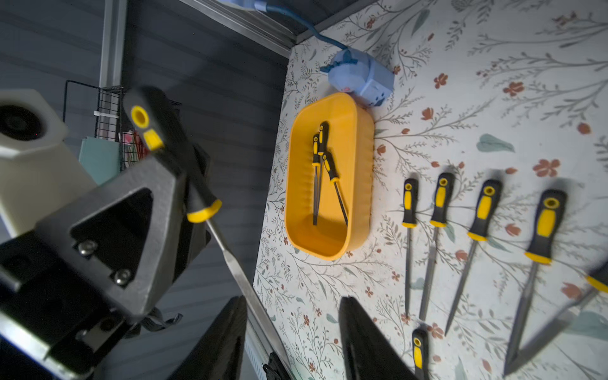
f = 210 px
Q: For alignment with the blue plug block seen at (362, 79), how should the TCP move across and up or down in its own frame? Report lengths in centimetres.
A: 9.2 centimetres right, 8.0 centimetres up
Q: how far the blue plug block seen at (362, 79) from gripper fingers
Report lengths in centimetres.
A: around 29.7 centimetres
